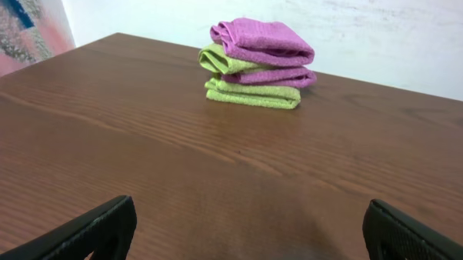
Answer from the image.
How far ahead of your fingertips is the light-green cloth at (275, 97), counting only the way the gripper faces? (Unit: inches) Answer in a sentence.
Along where the gripper points, the separation between its tips and the light-green cloth at (275, 97) is 13.0 inches.
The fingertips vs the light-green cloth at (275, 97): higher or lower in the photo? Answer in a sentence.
In the photo, the fingertips appear lower than the light-green cloth at (275, 97).
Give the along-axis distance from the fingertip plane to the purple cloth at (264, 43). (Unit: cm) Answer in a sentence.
The along-axis distance from the fingertips to the purple cloth at (264, 43) works out to 31.3 centimetres.
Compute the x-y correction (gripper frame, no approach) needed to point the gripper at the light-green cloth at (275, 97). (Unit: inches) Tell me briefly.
It's 1.8 inches right and 3.1 inches down.
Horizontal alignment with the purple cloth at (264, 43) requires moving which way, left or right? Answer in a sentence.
In the photo, the purple cloth at (264, 43) is found to the right of the gripper.
